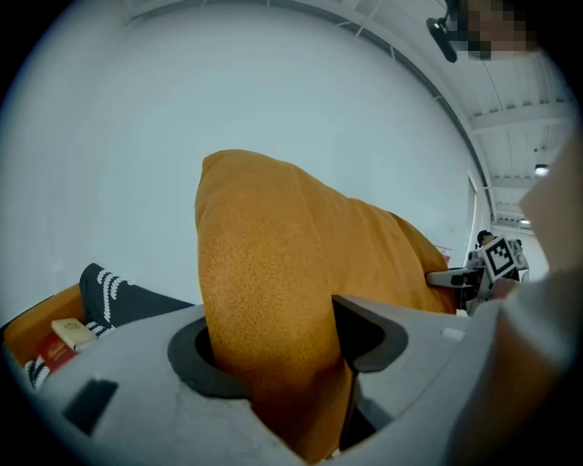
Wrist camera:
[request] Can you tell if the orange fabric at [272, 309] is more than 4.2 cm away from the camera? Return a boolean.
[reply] True
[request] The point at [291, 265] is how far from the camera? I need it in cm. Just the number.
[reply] 8.1
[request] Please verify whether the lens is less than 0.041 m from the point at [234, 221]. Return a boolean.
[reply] False
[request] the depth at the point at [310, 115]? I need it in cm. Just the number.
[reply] 47.9
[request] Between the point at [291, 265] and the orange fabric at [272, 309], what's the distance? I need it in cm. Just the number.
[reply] 2.7
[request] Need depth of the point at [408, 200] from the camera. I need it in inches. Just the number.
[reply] 26.4
